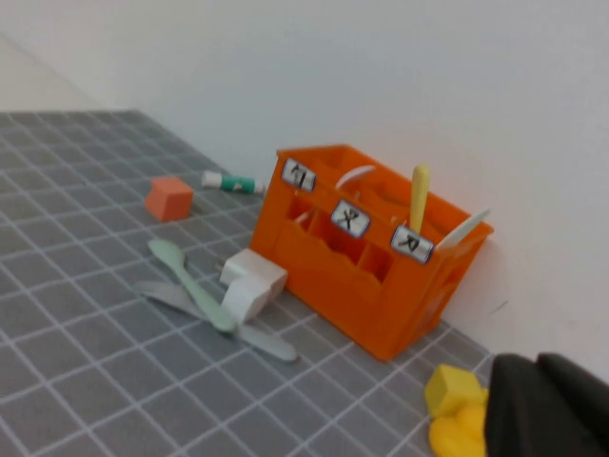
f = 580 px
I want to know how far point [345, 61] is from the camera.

66.7 centimeters

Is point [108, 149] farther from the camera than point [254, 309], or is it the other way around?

point [108, 149]

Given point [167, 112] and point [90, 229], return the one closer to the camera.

point [90, 229]

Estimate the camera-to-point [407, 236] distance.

49.8 centimeters

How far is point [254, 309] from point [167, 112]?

43.3 centimeters

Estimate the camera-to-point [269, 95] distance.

73.9 centimeters

